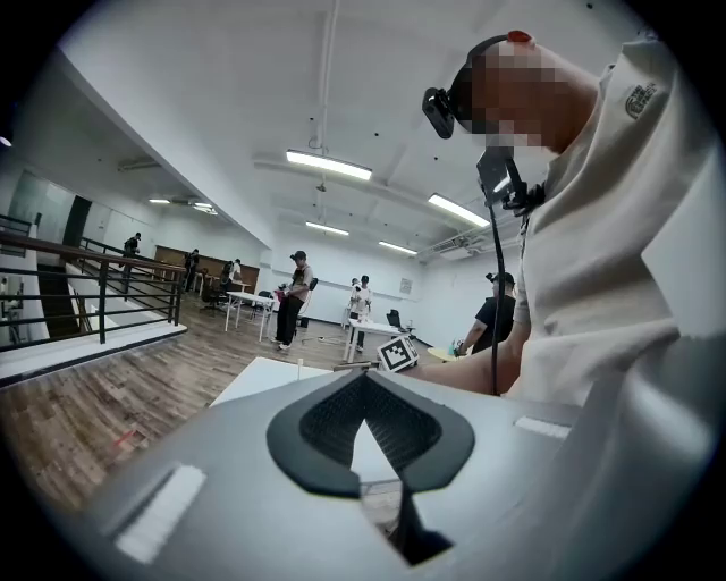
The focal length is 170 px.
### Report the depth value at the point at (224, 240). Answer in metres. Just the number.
4.943

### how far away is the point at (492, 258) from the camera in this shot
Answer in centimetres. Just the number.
351.9

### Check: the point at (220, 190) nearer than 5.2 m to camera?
yes

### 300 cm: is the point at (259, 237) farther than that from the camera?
yes

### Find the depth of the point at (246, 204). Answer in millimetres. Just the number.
3108

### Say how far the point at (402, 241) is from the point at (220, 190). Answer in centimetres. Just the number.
481.5

